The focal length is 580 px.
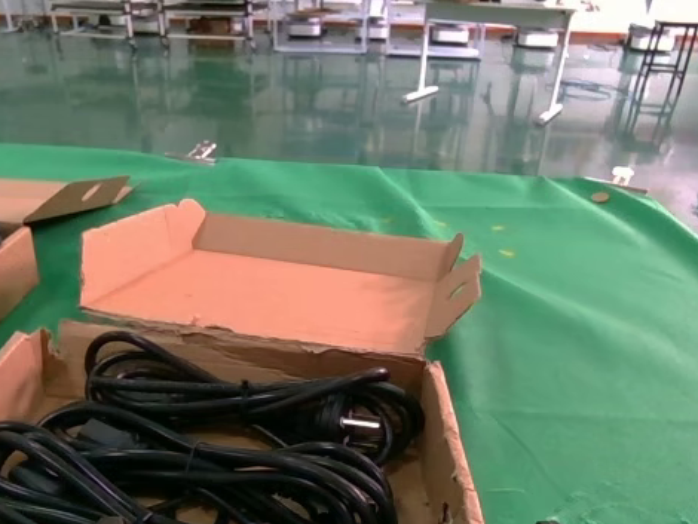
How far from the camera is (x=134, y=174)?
0.693 metres

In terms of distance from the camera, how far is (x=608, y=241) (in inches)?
22.66

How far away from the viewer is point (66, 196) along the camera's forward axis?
19.08 inches

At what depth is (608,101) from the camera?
3674 millimetres

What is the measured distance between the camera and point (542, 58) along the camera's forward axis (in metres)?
4.445

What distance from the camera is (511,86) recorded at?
3.860 meters

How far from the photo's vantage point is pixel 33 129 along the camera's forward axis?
2979mm

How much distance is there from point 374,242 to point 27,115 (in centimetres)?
335.5

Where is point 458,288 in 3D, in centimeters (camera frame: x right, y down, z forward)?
(7.5, 1.9, 41.0)

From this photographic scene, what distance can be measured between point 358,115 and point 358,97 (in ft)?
1.074

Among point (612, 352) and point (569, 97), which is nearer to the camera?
point (612, 352)

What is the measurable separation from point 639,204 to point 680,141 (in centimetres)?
285.7

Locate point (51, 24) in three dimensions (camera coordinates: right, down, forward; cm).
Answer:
(-270.1, -215.8, 520.3)

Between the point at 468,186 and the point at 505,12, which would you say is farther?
the point at 505,12

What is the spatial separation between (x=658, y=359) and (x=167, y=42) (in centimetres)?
517.6

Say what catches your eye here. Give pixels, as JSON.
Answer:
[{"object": "cords", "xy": [204, 474]}]

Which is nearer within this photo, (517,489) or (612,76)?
(517,489)

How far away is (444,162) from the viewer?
2.749 metres
